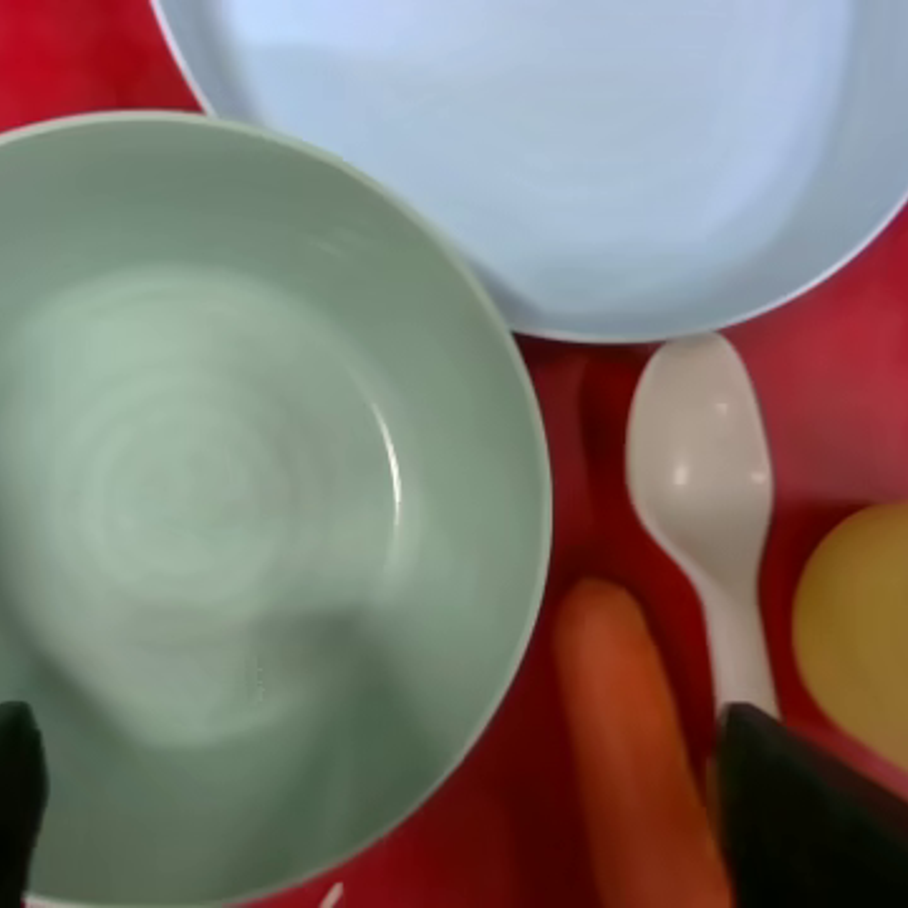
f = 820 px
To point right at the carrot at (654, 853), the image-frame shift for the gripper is down.
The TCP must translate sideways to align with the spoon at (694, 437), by 7 cm right.
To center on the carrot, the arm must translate right.
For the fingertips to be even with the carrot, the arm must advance 4 cm.
